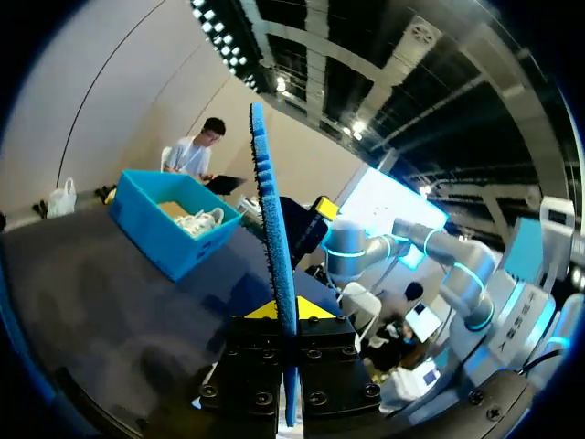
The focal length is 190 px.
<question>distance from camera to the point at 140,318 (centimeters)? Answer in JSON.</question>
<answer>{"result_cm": 24.7}</answer>
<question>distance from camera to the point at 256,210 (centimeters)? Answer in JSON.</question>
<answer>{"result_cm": 181.1}</answer>
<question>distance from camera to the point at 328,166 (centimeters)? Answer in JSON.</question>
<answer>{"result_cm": 232.9}</answer>
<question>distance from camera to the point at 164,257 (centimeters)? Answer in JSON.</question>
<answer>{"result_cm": 38.3}</answer>
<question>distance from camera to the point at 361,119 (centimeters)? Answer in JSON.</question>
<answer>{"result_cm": 449.2}</answer>
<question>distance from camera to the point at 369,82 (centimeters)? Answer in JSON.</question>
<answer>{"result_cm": 316.9}</answer>
